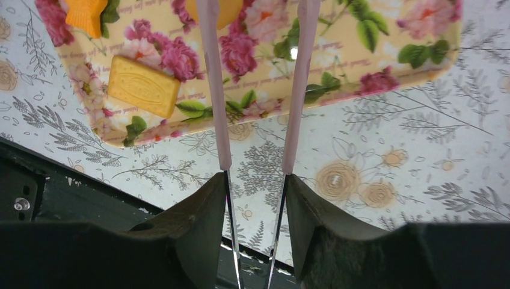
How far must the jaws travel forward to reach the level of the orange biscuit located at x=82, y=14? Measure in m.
0.118 meters
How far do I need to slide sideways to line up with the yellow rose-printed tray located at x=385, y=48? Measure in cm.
Right 9.9 centimeters
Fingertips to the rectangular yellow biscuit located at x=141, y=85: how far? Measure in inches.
5.2 inches
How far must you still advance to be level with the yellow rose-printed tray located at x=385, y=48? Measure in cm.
10.4 centimeters
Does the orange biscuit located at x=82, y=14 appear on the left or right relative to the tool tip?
Left
